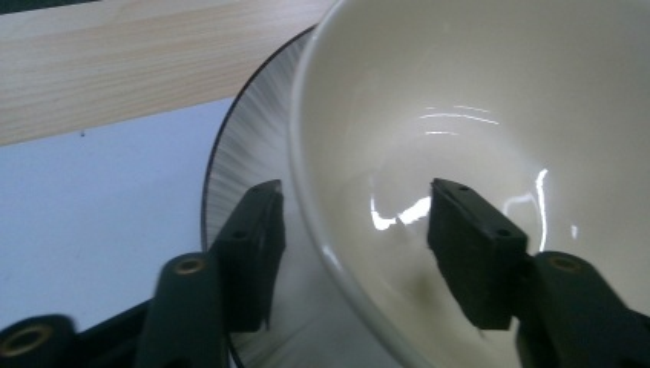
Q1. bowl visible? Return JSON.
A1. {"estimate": true}

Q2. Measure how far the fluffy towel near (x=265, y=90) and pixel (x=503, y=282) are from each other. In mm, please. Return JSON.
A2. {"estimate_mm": null}

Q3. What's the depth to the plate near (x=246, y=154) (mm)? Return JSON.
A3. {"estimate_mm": 118}

